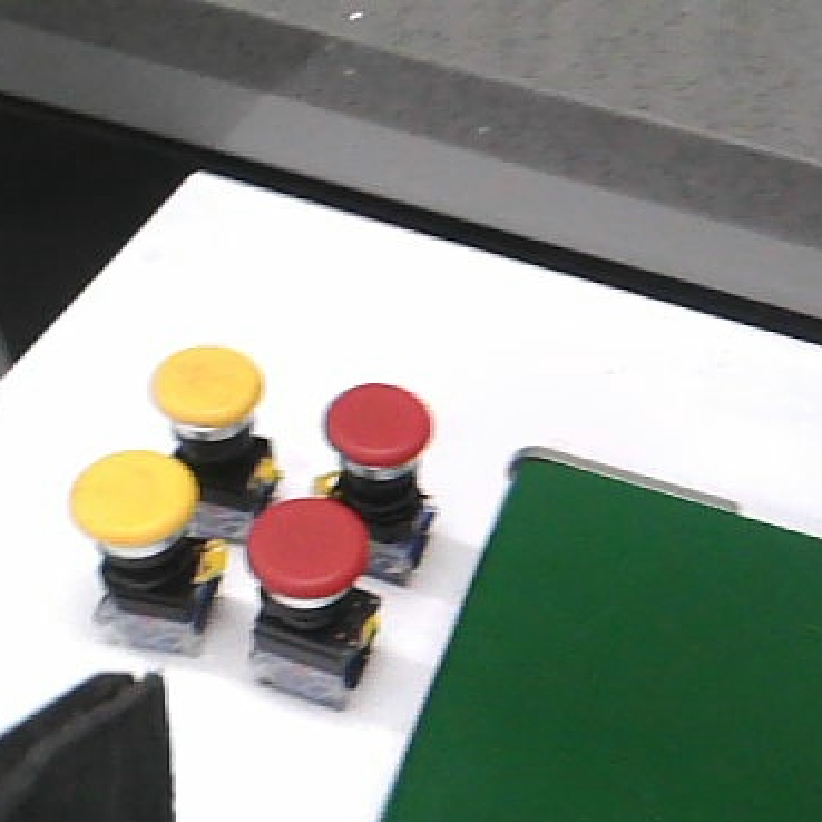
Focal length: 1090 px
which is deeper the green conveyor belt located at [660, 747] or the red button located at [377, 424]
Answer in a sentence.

The more distant is the red button.

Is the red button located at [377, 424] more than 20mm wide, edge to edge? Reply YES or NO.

YES.

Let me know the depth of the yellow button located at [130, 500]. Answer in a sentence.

I'd estimate 341mm.

